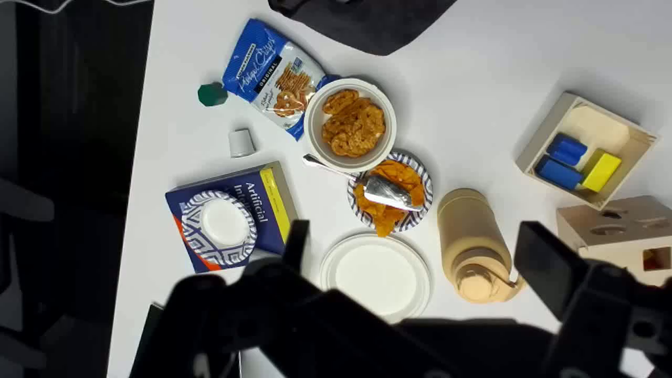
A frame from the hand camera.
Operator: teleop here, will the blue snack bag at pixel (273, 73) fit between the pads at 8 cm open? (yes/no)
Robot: no
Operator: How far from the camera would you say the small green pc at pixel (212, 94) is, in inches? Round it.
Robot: Maybe 27 in.
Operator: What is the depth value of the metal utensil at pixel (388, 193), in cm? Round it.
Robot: About 69 cm.
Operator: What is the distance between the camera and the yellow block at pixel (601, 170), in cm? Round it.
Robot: Roughly 61 cm from the viewpoint.
